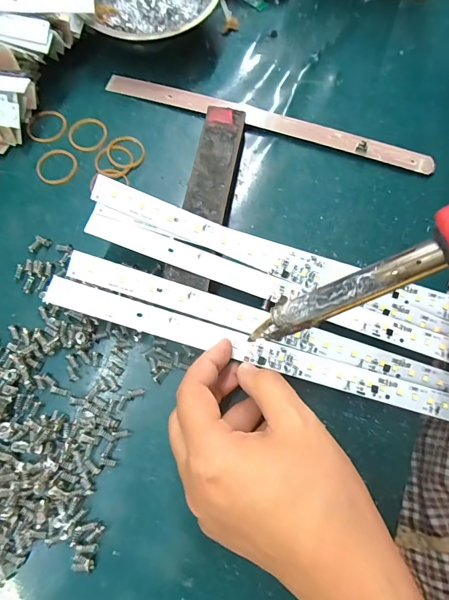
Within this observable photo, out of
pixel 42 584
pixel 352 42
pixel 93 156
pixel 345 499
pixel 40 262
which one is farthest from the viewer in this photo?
pixel 352 42

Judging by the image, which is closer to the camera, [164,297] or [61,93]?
[164,297]

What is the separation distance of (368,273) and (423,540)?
20.9 centimetres

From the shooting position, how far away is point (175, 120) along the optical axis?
1.077 ft

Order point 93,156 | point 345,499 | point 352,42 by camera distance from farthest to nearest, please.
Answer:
1. point 352,42
2. point 93,156
3. point 345,499

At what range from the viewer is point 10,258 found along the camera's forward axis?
0.282 meters

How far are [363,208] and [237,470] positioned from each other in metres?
0.223

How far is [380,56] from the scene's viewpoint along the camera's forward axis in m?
0.353

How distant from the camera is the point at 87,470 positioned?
0.772 ft

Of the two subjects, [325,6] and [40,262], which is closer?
[40,262]

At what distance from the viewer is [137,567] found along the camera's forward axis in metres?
0.222

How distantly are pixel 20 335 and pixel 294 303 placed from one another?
0.614 ft

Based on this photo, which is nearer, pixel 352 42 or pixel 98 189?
pixel 98 189

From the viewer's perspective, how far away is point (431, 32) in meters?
0.364

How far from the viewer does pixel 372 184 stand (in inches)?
12.09

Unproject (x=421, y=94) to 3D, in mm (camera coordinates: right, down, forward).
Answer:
(171, -178, 330)

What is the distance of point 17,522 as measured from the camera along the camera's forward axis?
8.69 inches

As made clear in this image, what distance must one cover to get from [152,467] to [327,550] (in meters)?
0.122

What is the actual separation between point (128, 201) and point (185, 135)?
0.102 meters

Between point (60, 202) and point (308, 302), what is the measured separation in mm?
218

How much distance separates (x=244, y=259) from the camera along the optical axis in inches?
10.48

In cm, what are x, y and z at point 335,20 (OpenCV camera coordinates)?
(10.6, -26.7, 36.5)

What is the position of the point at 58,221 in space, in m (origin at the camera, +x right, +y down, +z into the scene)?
(-0.129, -0.061, 0.295)
